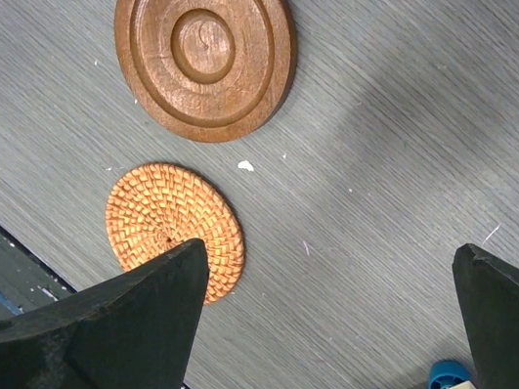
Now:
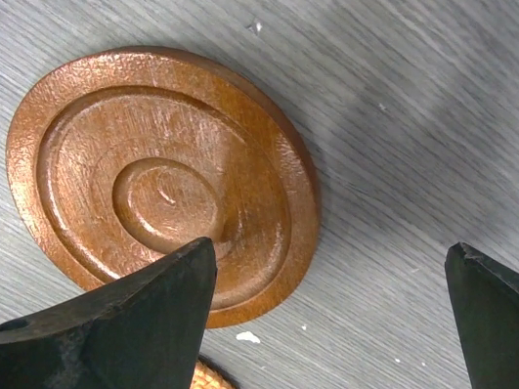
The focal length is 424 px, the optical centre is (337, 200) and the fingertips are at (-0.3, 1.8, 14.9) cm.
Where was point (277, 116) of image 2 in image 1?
out of view
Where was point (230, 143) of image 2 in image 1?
[246, 2]
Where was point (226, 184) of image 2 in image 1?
[239, 29]
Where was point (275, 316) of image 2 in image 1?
[263, 144]
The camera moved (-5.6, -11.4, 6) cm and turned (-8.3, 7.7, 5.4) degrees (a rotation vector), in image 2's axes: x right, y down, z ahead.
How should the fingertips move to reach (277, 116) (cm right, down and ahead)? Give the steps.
In image 1: out of view, so can't triangulate
Estimated depth ≈ 13.2 cm
Right of the camera = (x - centre x) · depth / focal length = (277 - 337) · 13.2 / 424 = -1.9 cm
Down from the camera = (y - centre y) · depth / focal length = (116 - 200) · 13.2 / 424 = -2.6 cm
Offset = (right, down, depth) - fingertips = (-1.9, -2.6, 13.2) - (-0.3, 1.8, 14.9) = (-1.6, -4.4, -1.7) cm
Between the fingers? no
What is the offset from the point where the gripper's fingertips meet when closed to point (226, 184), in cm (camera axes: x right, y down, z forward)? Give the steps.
In image 1: (239, 29)
Lens distortion: small
With the camera's turn undone = (239, 29) rotated by (8.3, -7.7, -5.4) degrees = (146, -43)
Shift in y = -43 - 184 = -227 px
Pixels from centre = -43 - 200 = -243 px
Depth = (focal length · move down - pixels from centre · move ahead) / shift = (424 · (-11.4) - (-243) · 6) / (-227) = (-4833.6 - (-1458)) / (-227) = -3375.6 / (-227) = 14.9 cm
Right of the camera = (x - centre x) · depth / focal length = (226 - 337) · 14.9 / 424 = -3.9 cm
Down from the camera = (y - centre y) · depth / focal length = (184 - 200) · 14.9 / 424 = -0.6 cm
Offset = (right, down, depth) - fingertips = (-3.9, -0.6, 14.9) - (-0.3, 1.8, 14.9) = (-3.6, -2.4, 0.0) cm
Between the fingers? no
